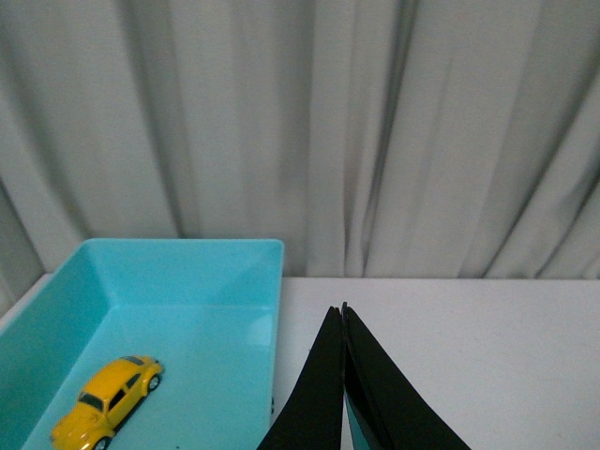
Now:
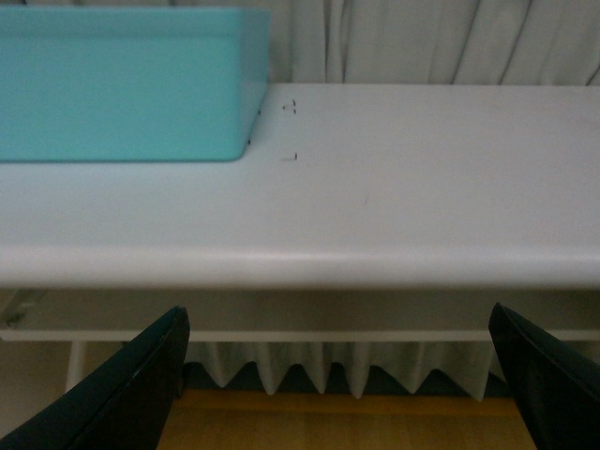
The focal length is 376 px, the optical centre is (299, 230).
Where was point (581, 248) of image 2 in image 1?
out of view
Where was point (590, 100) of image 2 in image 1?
out of view
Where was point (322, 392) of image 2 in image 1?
hidden
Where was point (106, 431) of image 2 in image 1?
on the gripper
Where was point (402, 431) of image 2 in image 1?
out of view
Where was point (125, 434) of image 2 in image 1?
on the gripper
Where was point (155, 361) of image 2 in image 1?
on the gripper
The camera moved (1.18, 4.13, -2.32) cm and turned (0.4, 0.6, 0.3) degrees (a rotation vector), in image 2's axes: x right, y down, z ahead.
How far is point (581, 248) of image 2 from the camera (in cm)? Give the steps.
Same point in image 1: out of view, so can't triangulate
Depth by eye: about 24.2 cm
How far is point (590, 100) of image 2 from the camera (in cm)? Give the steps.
Same point in image 1: out of view, so can't triangulate
Depth by eye: about 53.7 cm
